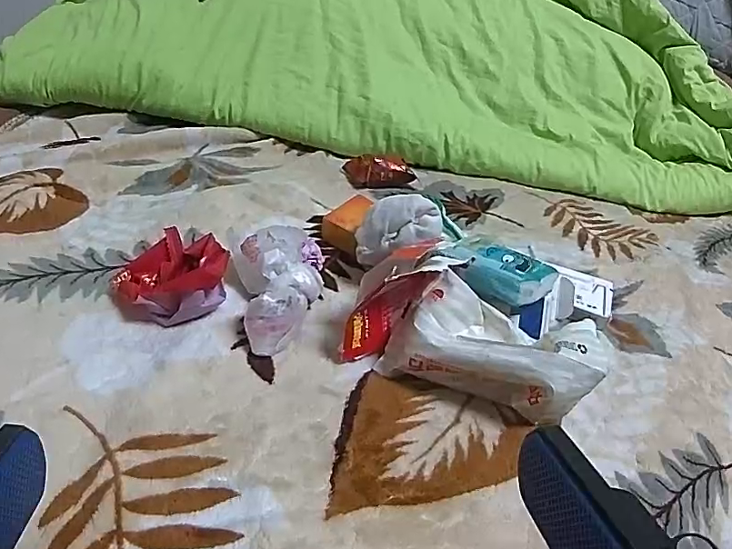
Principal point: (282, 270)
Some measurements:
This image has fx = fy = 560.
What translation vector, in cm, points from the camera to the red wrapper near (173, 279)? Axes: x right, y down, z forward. [-6.2, 0.7, 31.0]
